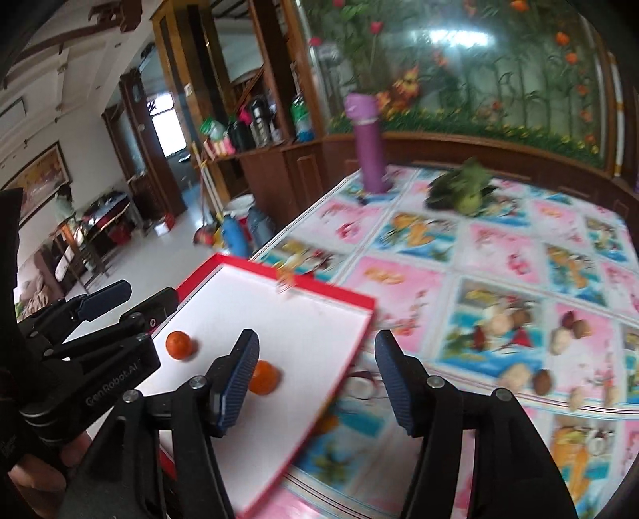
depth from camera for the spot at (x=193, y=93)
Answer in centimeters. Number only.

140.8

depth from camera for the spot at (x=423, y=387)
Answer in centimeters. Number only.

7.0

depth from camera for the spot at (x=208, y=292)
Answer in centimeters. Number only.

34.0

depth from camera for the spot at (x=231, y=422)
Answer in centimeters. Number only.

6.7

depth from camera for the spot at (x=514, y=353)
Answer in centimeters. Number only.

18.1

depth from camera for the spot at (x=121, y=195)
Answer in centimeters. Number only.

269.4

